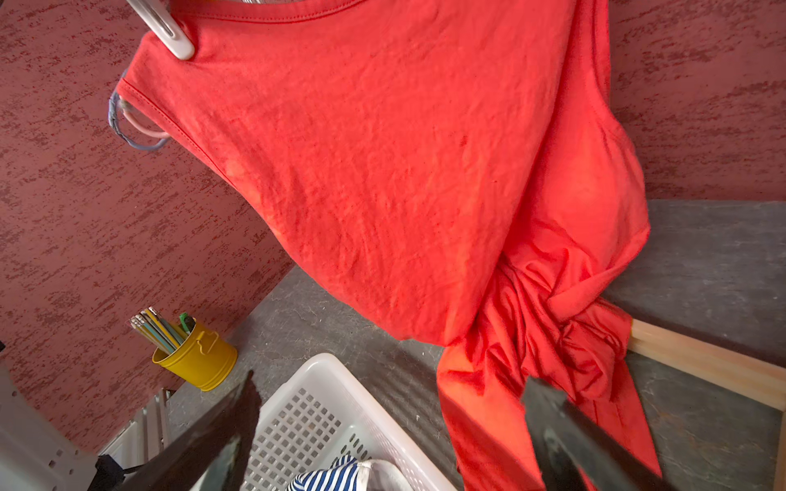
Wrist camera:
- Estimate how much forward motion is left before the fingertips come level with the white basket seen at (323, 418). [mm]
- 162 millimetres
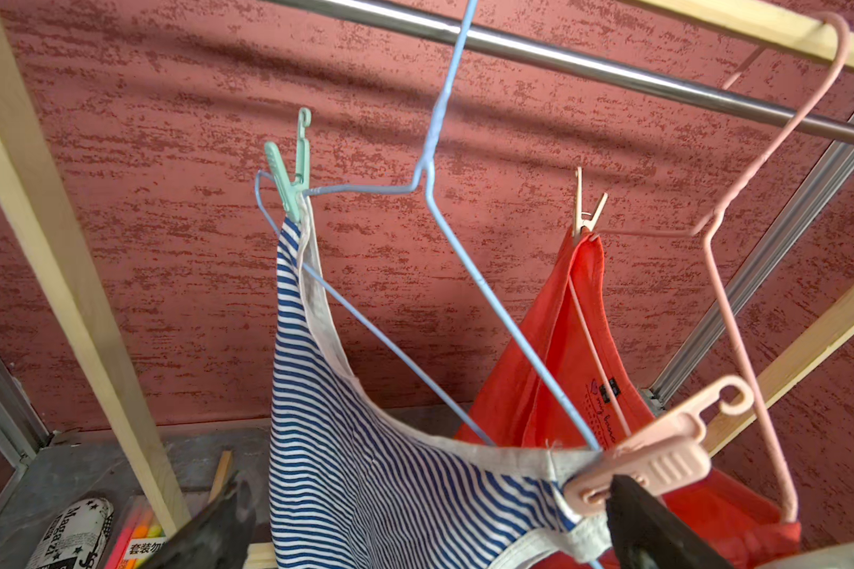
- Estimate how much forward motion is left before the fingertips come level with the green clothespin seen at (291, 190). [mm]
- 193 millimetres
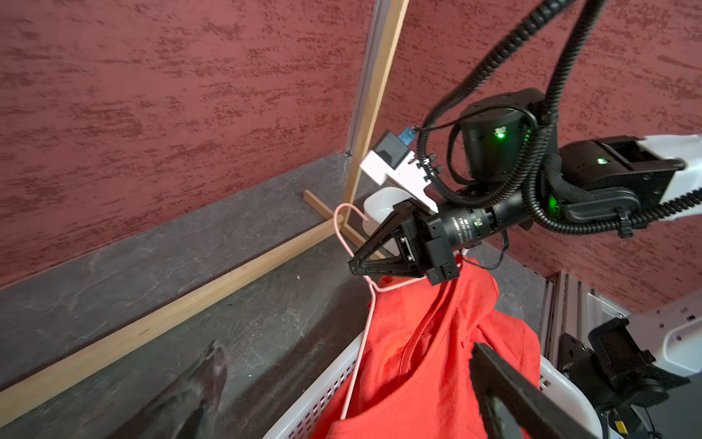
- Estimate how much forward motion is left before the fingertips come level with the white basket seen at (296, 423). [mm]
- 69 millimetres
